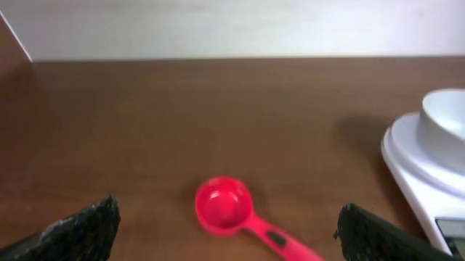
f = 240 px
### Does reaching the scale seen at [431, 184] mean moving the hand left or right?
right

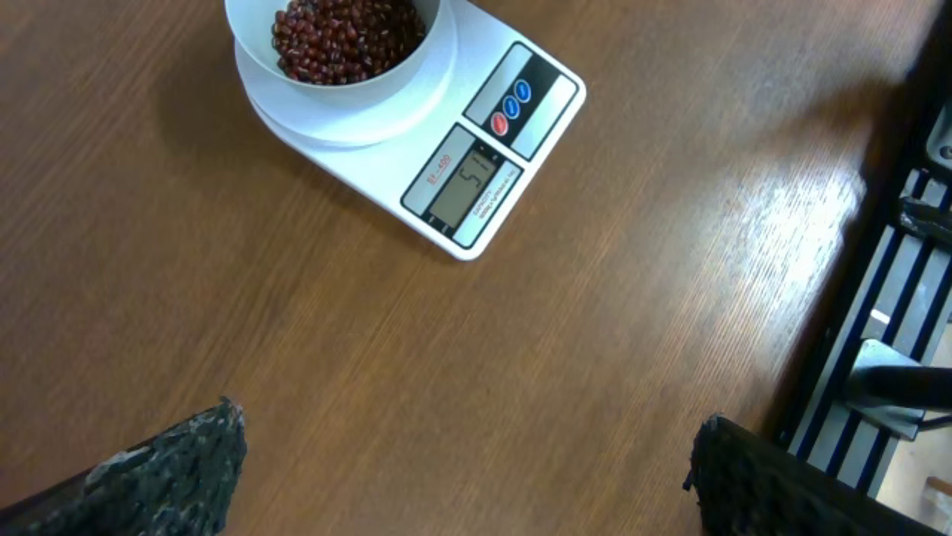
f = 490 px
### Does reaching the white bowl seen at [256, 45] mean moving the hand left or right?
left

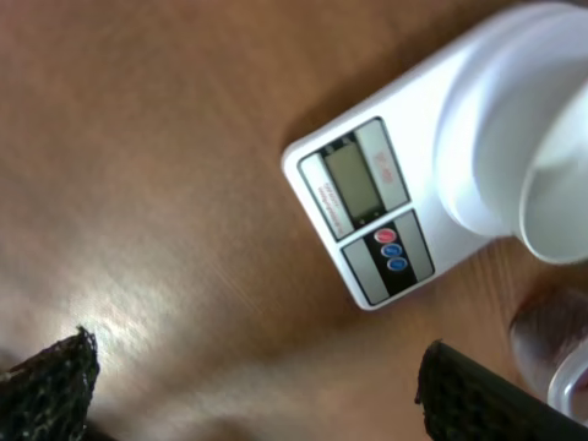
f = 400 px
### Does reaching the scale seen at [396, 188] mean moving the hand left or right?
right

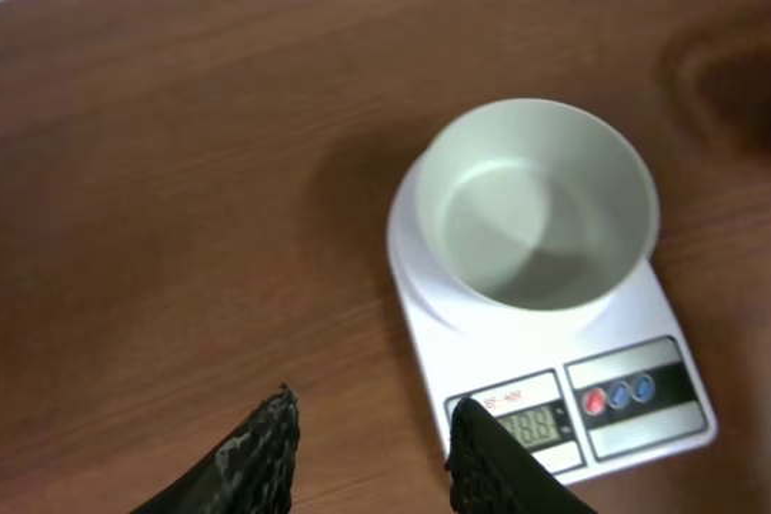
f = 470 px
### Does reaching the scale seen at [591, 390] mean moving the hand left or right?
right

